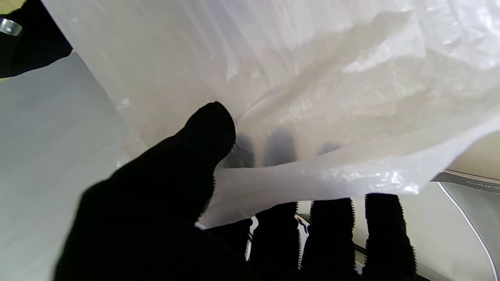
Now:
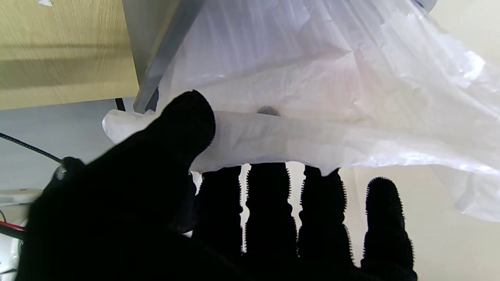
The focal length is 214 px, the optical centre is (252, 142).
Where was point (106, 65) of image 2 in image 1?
out of view
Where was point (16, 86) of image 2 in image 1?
out of view
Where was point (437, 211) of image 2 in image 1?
out of view
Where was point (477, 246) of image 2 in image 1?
out of view
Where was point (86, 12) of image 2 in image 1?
out of view
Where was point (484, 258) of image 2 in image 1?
out of view
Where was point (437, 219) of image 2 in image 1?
out of view
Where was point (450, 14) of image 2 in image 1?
out of view
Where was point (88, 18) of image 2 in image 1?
out of view
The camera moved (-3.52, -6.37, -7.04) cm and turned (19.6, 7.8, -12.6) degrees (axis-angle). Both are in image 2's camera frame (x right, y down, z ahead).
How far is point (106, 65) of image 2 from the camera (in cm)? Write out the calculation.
In image 1: out of view, so can't triangulate
Estimated depth ~ 57.7 cm
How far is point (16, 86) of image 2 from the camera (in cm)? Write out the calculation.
In image 1: out of view, so can't triangulate
Estimated depth ~ 55.4 cm
